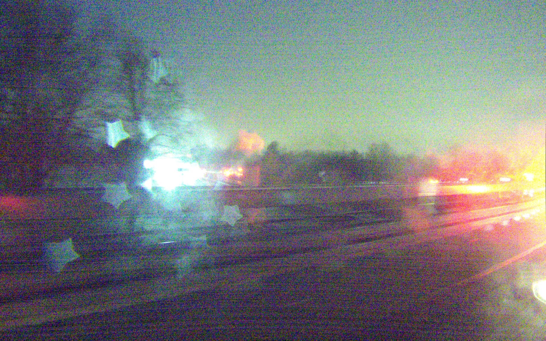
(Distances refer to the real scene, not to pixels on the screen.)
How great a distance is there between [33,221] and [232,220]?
1512mm

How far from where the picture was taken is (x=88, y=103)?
19.8 metres

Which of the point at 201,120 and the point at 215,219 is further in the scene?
the point at 201,120

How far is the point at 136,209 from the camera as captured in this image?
2.30 metres

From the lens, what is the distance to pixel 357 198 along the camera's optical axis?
365 cm

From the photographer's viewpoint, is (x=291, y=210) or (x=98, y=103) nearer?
(x=291, y=210)

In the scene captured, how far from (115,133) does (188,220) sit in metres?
17.4

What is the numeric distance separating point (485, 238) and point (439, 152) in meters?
3.96

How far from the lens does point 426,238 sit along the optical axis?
421 centimetres

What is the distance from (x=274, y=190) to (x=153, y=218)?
211cm

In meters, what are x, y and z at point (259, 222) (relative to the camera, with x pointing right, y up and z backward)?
(-0.16, -0.49, -2.87)

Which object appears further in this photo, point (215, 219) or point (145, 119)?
point (145, 119)

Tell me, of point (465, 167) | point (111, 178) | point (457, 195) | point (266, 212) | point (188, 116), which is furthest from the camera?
point (465, 167)

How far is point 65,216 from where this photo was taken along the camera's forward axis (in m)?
2.05

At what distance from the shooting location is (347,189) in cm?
496

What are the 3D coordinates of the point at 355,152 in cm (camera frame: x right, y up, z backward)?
(1811, 438, -6314)

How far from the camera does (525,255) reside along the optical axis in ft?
18.6

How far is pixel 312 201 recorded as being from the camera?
10.6ft

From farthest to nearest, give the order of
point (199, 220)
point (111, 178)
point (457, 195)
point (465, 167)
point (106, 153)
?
point (465, 167) → point (106, 153) → point (111, 178) → point (457, 195) → point (199, 220)

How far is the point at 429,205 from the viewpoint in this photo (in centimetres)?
423

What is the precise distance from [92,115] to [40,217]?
14.9 m

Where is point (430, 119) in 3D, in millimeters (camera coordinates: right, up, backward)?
(2348, 773, -4231)

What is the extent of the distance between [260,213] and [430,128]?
10.00ft
